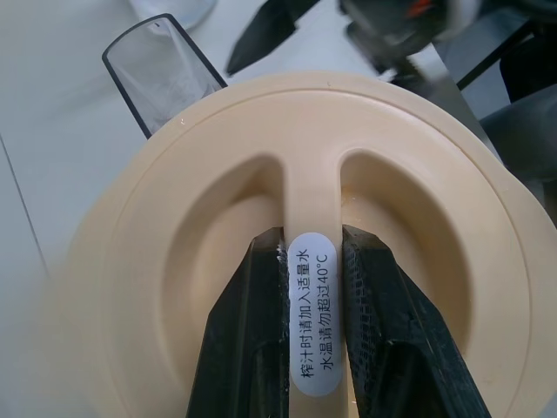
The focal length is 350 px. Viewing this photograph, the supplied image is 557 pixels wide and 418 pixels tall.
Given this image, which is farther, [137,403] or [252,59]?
[252,59]

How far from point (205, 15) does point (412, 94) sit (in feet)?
0.878

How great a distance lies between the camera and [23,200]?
0.959 ft

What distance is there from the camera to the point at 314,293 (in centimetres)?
8.2

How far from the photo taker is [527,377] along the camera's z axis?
0.288ft

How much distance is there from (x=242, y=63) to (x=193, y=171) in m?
0.135

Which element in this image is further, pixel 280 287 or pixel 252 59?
pixel 252 59

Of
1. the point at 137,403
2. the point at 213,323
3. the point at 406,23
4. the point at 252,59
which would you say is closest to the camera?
the point at 213,323

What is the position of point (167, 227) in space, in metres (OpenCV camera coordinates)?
(-0.031, 0.005, 0.096)

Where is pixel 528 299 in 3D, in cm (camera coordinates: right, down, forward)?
(6.8, 2.4, 9.1)

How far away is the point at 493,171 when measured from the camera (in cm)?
10.0

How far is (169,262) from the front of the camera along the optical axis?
96 millimetres

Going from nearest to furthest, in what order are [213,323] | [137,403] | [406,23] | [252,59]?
[213,323]
[137,403]
[406,23]
[252,59]

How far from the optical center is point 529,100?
0.367 m

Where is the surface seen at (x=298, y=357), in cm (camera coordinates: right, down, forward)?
(0.5, 3.5, 8.0)

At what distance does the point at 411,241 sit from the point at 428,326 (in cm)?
5.2

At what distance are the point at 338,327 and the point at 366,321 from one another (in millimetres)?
17

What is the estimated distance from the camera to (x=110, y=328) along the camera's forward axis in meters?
0.089

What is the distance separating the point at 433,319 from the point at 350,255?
0.025 metres

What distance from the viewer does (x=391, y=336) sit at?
59 mm

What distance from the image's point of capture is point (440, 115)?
0.104 metres

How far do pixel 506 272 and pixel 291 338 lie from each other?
6.2 cm

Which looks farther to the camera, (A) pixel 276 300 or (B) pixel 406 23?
(B) pixel 406 23
